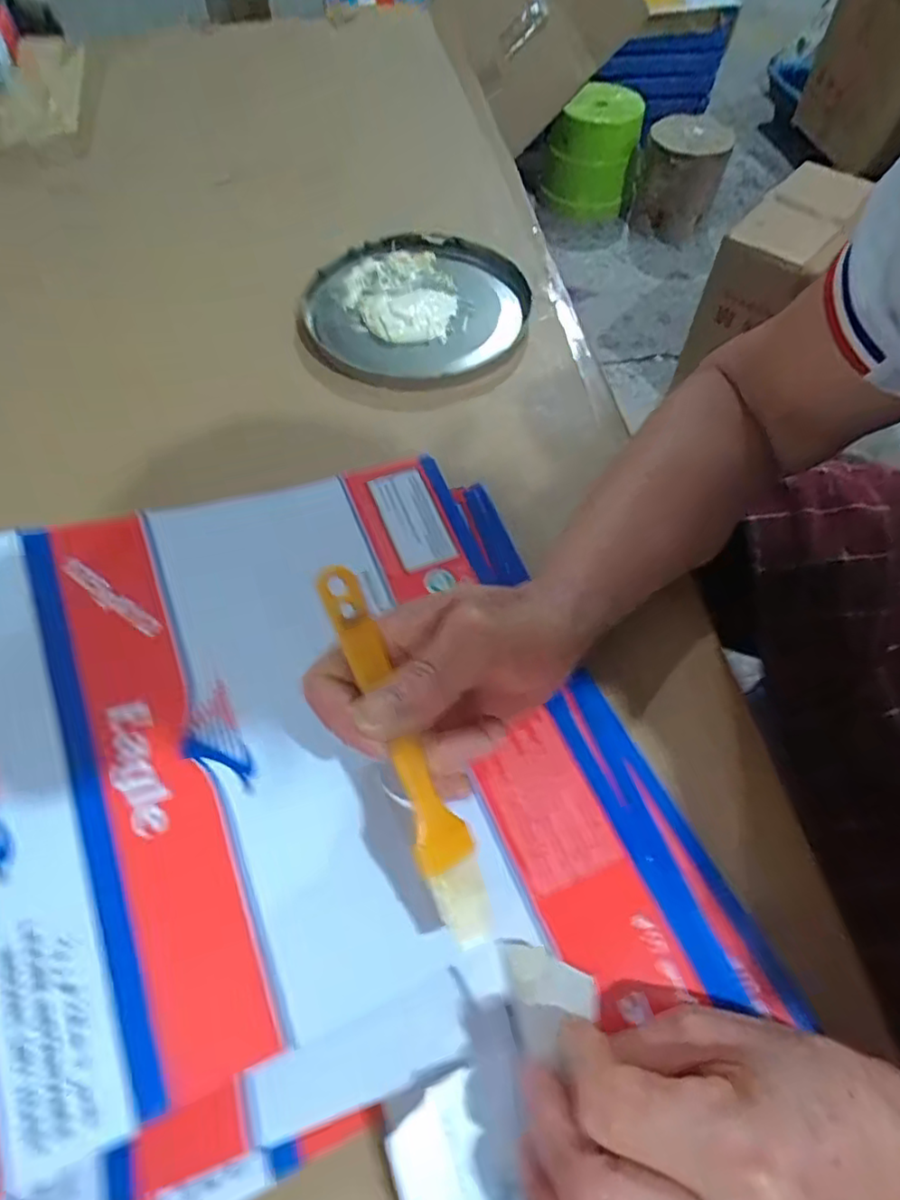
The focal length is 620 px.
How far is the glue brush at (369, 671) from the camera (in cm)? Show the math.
Opposite edges: (340, 565), (477, 941)
Physical span across the line of sight ≈ 14.2 cm
Span in pixels = sqrt((477 - 340)^2 + (941 - 565)^2) = 400 px
Distance = focal length * physical span / span in pixels = 620 * 14.2 / 400 = 22.0 cm
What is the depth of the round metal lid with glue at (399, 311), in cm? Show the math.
Opposite edges: (300, 303), (529, 318)
Physical span across the line of sight ≈ 17.3 cm
Span in pixels = sqrt((529 - 300)^2 + (318 - 303)^2) = 229 px
Distance = focal length * physical span / span in pixels = 620 * 17.3 / 229 = 46.8 cm
